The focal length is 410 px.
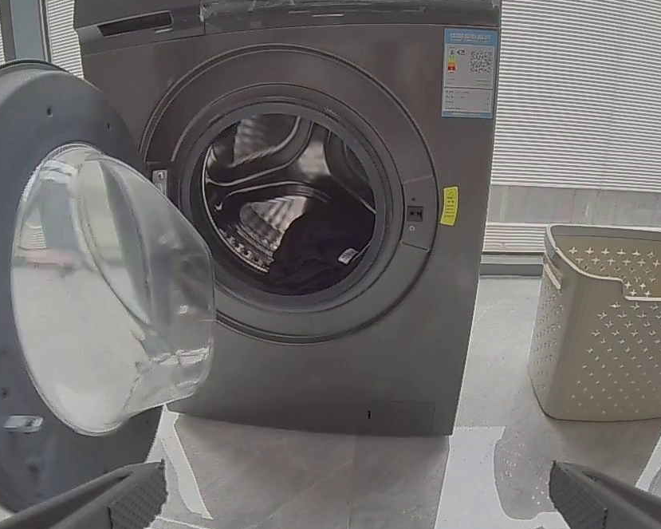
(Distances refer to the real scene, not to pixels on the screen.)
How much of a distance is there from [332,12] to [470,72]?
182 mm

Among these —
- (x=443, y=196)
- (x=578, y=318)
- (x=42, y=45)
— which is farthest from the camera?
(x=42, y=45)

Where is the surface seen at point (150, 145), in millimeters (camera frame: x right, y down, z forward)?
(-266, -174, 573)

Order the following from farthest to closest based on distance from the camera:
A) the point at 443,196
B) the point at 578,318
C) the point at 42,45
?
the point at 42,45, the point at 578,318, the point at 443,196

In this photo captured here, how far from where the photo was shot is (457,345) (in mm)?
645

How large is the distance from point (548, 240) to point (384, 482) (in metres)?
0.551

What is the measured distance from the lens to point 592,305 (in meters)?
0.636

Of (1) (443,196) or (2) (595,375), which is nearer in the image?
(1) (443,196)

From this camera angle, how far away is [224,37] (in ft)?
1.591

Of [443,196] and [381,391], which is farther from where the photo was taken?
[381,391]

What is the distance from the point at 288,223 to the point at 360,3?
0.333m

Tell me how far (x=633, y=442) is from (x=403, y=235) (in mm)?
661

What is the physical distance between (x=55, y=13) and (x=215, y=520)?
162.7 cm

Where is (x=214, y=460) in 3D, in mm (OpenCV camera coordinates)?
(-224, 374, 738)

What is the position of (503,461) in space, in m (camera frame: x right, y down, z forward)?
(0.321, 0.371, 0.697)

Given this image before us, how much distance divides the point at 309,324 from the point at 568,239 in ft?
1.938

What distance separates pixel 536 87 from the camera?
109.2 cm

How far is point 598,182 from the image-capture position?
120.4 cm

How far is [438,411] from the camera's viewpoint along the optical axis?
2.357ft

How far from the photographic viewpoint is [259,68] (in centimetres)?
50.4

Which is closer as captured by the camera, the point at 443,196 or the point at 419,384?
the point at 443,196

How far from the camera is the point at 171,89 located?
1.733 ft

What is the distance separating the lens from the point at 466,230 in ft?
1.832
